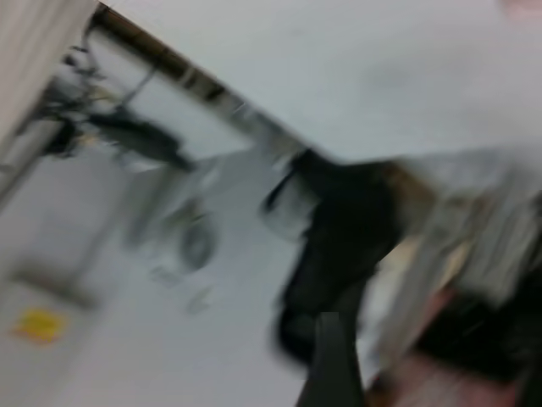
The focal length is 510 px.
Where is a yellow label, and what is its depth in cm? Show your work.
Pixel: (42, 326)
Endpoints: (21, 317), (61, 334)
Apparent size = sqrt((61 - 21)^2 + (334 - 317)^2) = 43 px
Physical size: about 18.2 cm
Depth = focal length * physical size / apparent size = 510 * 18.2 / 43 = 215.9 cm
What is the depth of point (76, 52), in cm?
130.2
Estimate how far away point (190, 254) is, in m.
2.550
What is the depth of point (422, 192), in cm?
163.9
